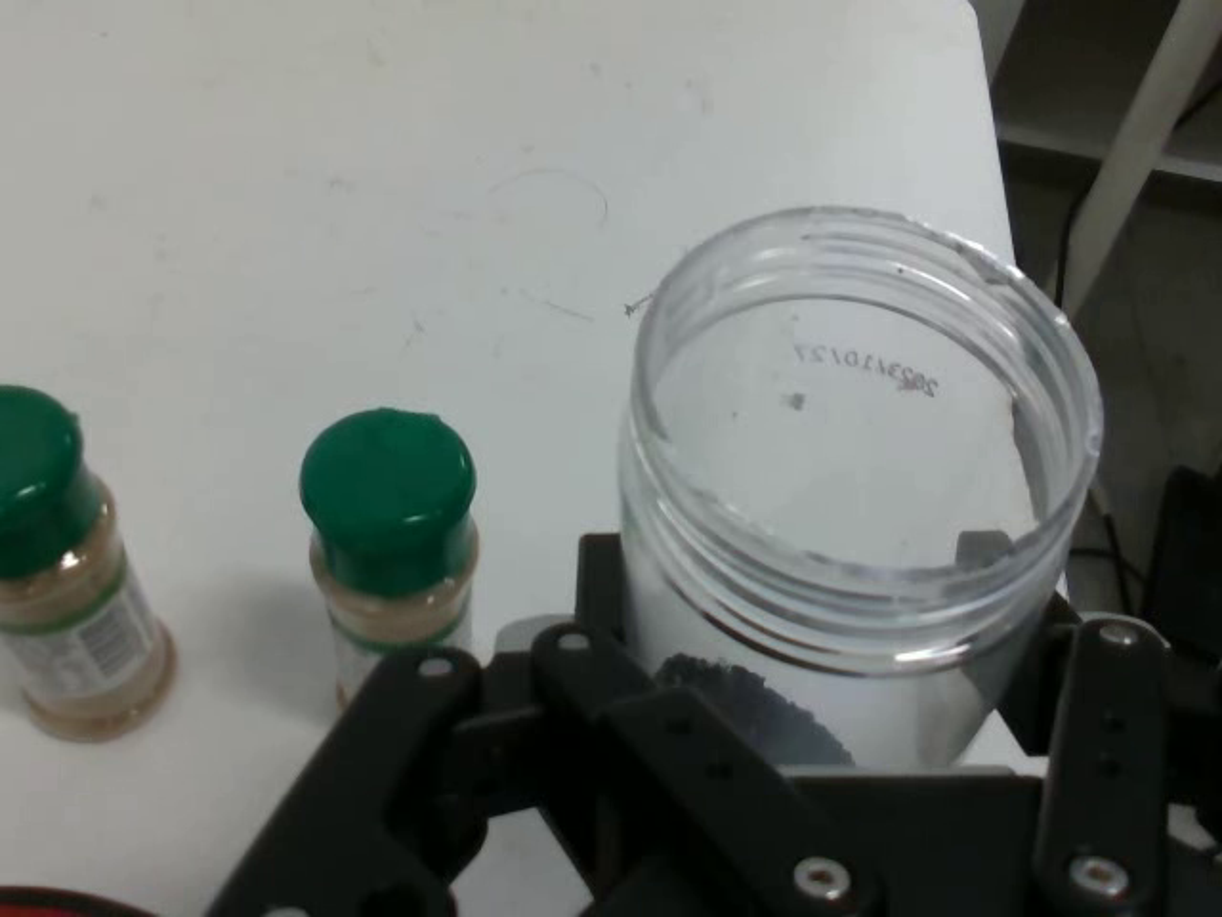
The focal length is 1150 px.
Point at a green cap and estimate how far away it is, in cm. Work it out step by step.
Position in the image: (388, 476)
Edges: (364, 413), (422, 587)
Size in the image = √((422 − 364)² + (587 − 413)²) = 183 px
Physical size ≈ 3.9 cm
Distance from the camera = focal length × physical size / size in the image = 1150 × 3.9 / 183 = 24.5 cm
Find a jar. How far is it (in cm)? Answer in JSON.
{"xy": [808, 606], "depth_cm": 14.4}
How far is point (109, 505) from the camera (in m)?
0.26
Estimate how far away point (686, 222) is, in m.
0.45
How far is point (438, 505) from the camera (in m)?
0.23
